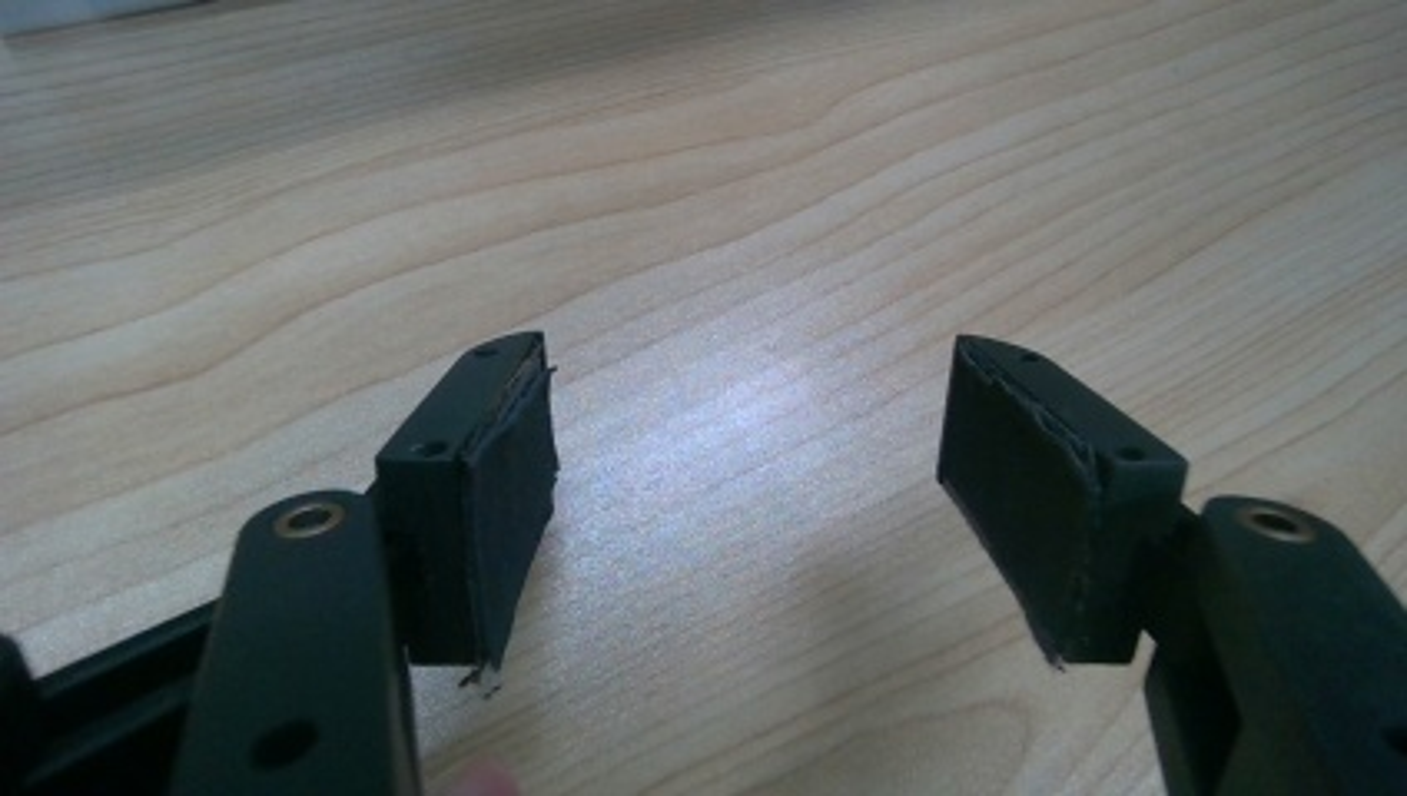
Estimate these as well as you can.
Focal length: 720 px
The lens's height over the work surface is 11.7 cm.
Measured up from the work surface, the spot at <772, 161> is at 0.0 cm.
